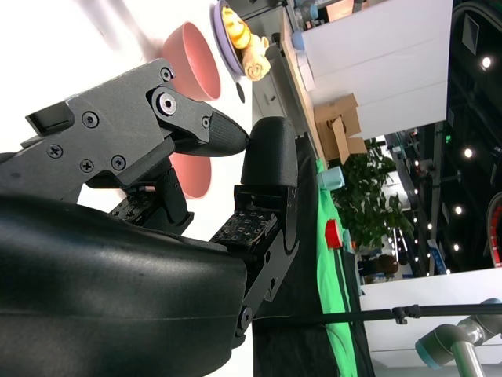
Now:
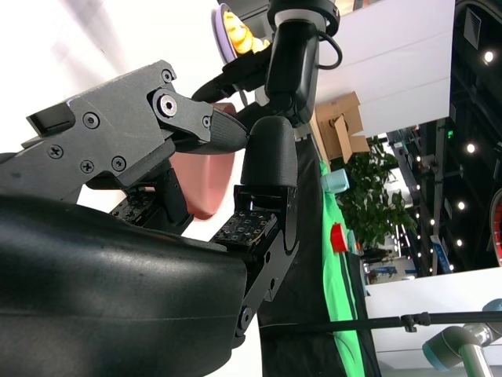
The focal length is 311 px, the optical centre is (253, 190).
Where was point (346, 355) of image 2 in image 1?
[338, 347]
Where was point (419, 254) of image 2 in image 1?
[416, 259]
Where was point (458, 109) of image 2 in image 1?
[456, 114]
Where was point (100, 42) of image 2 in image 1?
[99, 26]
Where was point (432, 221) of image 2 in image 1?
[429, 226]
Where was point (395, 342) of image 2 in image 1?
[389, 341]
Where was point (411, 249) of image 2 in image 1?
[408, 253]
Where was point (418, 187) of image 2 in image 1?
[416, 191]
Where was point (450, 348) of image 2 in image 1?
[442, 345]
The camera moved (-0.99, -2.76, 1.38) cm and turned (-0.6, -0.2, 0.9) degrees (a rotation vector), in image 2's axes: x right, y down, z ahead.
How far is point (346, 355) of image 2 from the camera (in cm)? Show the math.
Match in image 1: (338, 347)
Lens distortion: small
With the camera's turn undone = (338, 347) rotated by (0.6, 0.2, -0.9) degrees = (341, 342)
Disparity in y = 342 − 355 = -13 px
Pixels from centre = 342 − 190 = 152 px
Depth = (focal length × move down − pixels from centre × move ahead) / disparity = (311 × (-2.76) − 152 × 1.38) / (-13) = (-858.36 − 209.76) / (-13) = -1068.12 / (-13) = 82.2 cm
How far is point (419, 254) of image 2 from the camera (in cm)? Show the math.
Match in image 1: (416, 259)
Lens distortion: small
With the camera's turn undone = (416, 259) rotated by (0.6, 0.2, -0.9) degrees = (418, 253)
Disparity in x = 418 − 419 = -1 px, too small to triangulate
Depth by eye ≈ 471.2 cm
